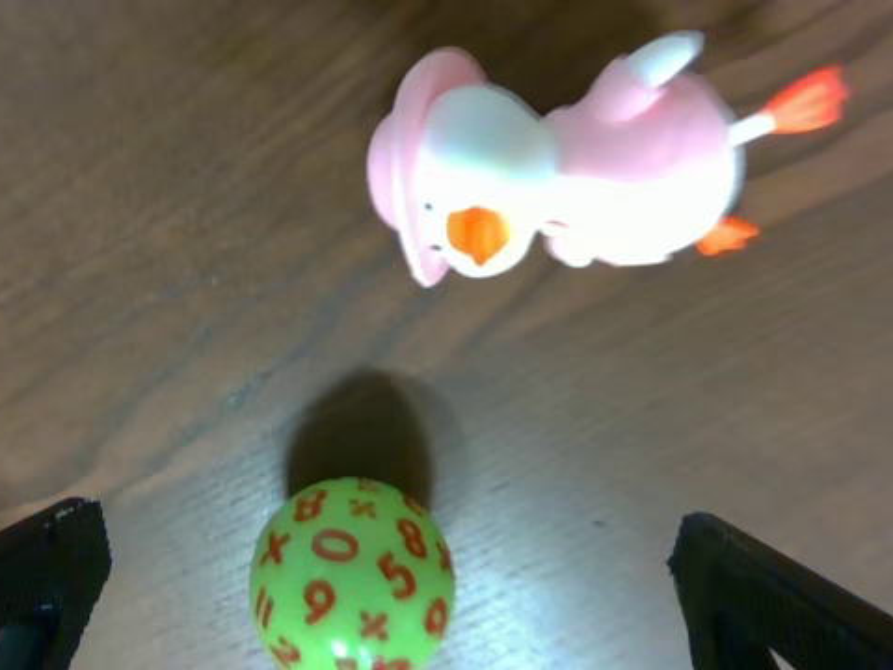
approach-axis distance from the fingertips to the green ball at pixel (350, 568) ... 2.2 inches.
hand-cam up/down offset from the gripper axis to the green ball at pixel (350, 568) ... 2.4 inches down.
the green ball at pixel (350, 568) lateral offset from jaws ... 0.4 inches to the left.
